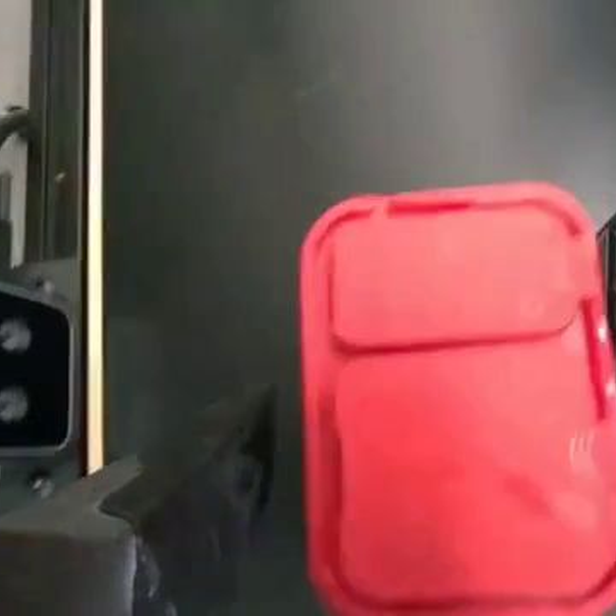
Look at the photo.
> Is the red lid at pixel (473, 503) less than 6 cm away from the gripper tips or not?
yes
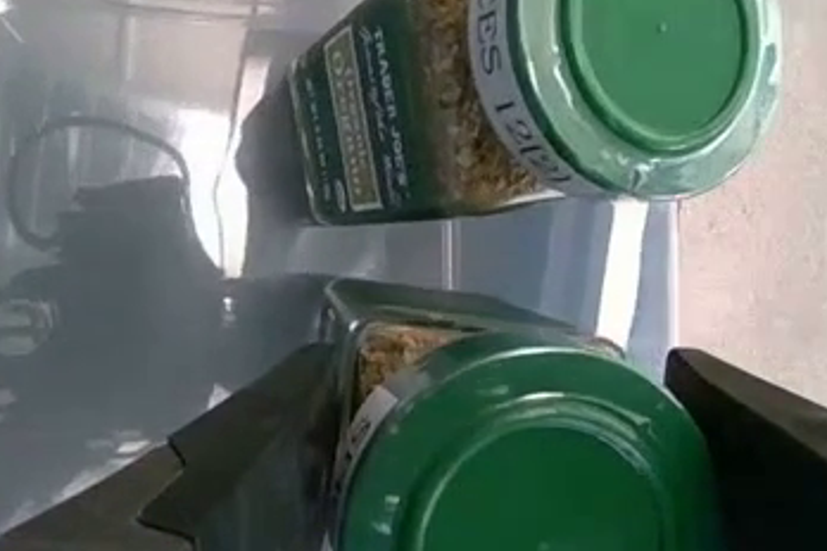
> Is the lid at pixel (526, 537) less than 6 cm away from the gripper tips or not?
yes
